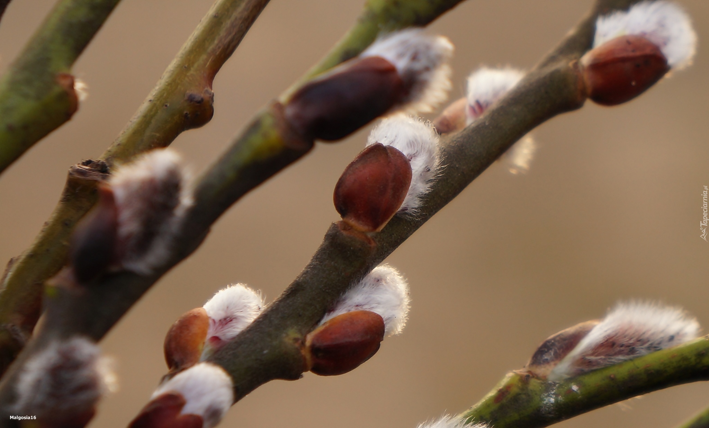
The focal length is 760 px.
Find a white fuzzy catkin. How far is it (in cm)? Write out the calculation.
Location: (627, 337)
Endpoints: (549, 374), (687, 314)
Apparent size = sqrt((687 - 549)**2 + (374 - 314)**2) = 150 px
True size ~ 1.3 cm
Distance = focal length * true size / apparent size = 760 * 1.3 / 150 = 6.6 cm
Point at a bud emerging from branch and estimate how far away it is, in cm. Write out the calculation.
Location: (374, 85)
Endpoints: (290, 122), (451, 51)
Apparent size = sqrt((451 - 290)**2 + (122 - 51)**2) = 176 px
True size ~ 1.2 cm
Distance = focal length * true size / apparent size = 760 * 1.2 / 176 = 5.2 cm
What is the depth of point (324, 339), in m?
0.055
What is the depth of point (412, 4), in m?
0.056
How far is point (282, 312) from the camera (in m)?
0.056
